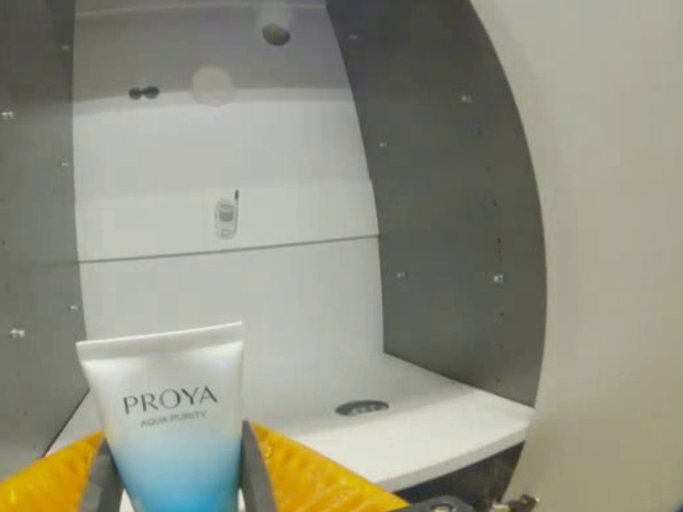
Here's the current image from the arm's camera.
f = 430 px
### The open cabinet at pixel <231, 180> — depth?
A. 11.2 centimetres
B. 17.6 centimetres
B

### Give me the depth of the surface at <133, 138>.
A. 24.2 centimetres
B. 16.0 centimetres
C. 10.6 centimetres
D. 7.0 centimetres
B

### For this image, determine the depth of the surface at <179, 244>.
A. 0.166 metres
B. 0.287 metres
A

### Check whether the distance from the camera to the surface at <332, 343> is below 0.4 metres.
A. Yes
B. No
A

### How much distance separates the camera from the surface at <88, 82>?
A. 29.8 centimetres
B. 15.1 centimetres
B

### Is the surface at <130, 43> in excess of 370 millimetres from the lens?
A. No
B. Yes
A

